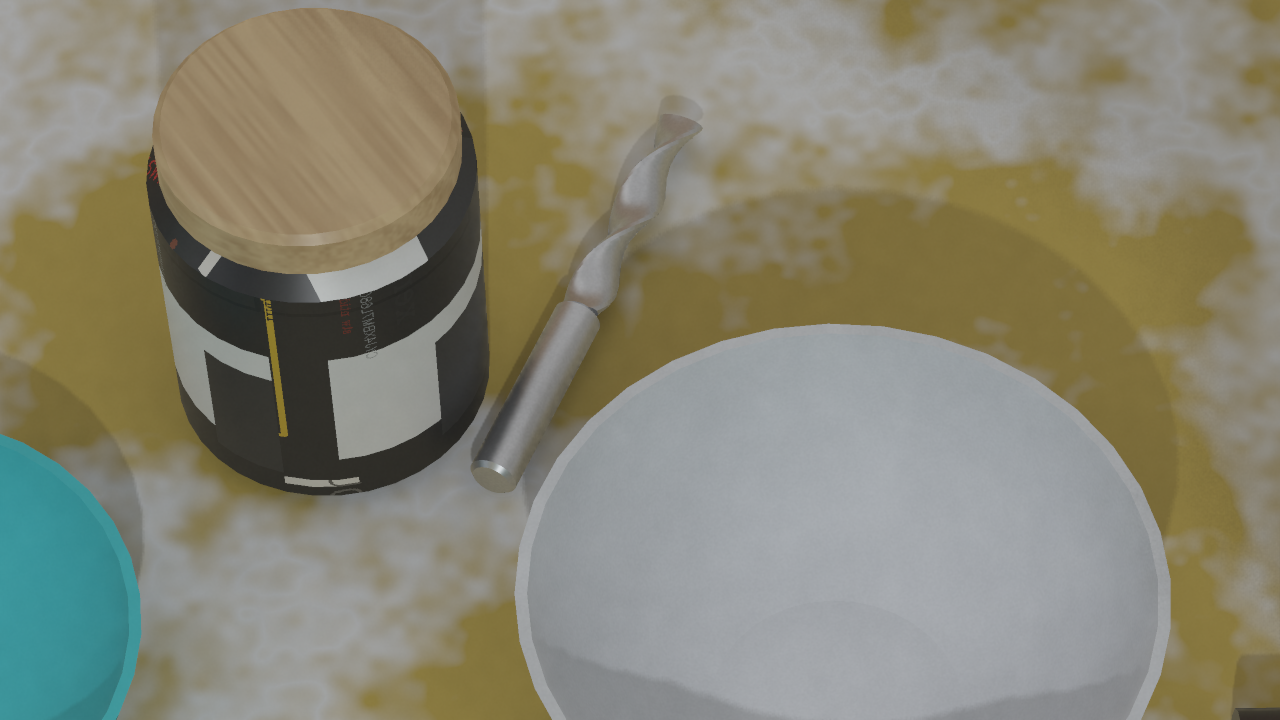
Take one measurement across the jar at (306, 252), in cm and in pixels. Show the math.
Real size ≈ 8.0 cm
Endpoints: (160, 274), (480, 228)
Apparent size = √((480 - 160)² + (274 - 228)²) = 323 px
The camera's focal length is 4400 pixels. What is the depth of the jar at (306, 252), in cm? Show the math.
Depth = focal length × real size / apparent size = 4400 × 8.0 / 323 = 109.0 cm
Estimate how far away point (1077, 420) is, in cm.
107.6
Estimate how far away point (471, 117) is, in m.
1.210
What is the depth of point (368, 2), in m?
1.235
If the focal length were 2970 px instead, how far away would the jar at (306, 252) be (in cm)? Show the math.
Depth = focal length × real size / apparent size = 2970 × 8.0 / 323 = 73.6 cm
